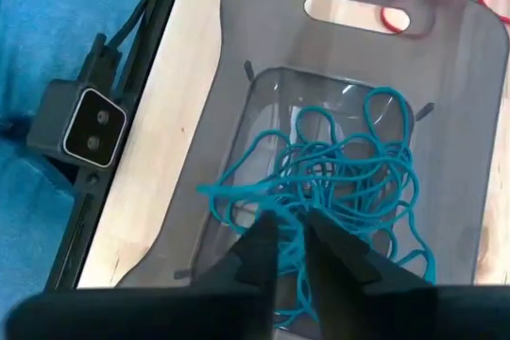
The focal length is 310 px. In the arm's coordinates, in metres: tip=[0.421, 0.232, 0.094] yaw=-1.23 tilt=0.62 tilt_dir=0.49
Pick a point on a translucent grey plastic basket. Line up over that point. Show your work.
Translucent grey plastic basket: pixel (471, 142)
Spot straight below the gripper: (296, 234)
Error right in the image: about 0.121 m
Error up in the image: about 0.062 m
Image right, in the arm's axes = (cos(yaw), sin(yaw)) = (cos(-1.23), sin(-1.23)) = (0.334, -0.942)
Image up, in the arm's axes = (-sin(yaw), cos(yaw)) = (0.942, 0.334)
Move = error right * image right + error up * image up = 0.121 * (0.334, -0.942) + 0.062 * (0.942, 0.334) = (0.099, -0.093) m
Goal = tip + move = (0.421, 0.232) + (0.099, -0.093) = (0.520, 0.139) m
Length of the move = sqrt(0.099^2 + (-0.093)^2) = 0.136 m
Lined up to begin with (within 0.02 m)? 0.136 >= 0.02, so no
